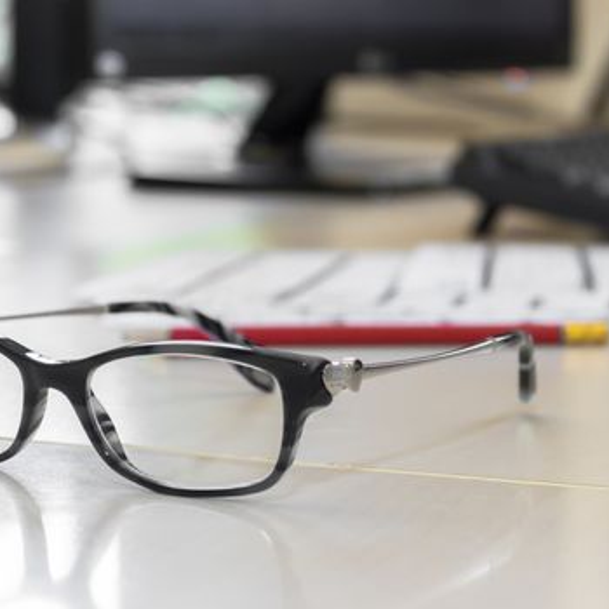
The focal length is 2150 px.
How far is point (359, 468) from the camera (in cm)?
56.8
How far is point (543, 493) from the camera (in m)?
0.542
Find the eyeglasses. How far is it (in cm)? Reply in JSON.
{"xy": [126, 397], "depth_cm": 63.7}
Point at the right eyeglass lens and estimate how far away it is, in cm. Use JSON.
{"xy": [190, 418], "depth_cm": 62.0}
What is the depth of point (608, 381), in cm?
66.3
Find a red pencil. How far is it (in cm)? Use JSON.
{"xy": [406, 333], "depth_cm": 70.7}
